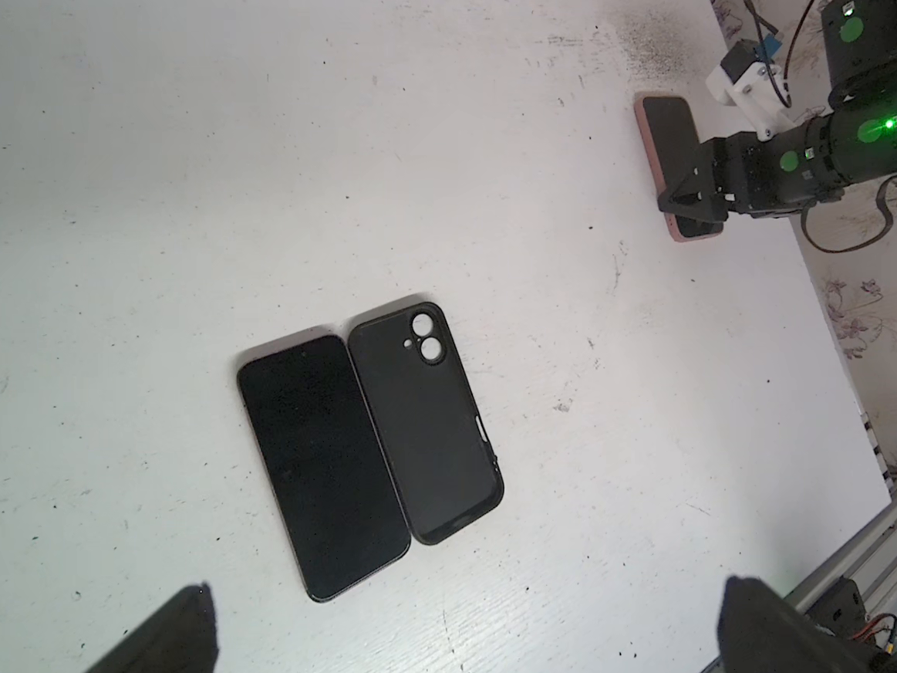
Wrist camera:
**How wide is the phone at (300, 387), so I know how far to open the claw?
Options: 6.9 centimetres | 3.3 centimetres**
6.9 centimetres

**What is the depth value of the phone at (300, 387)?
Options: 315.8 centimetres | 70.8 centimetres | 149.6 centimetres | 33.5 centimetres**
33.5 centimetres

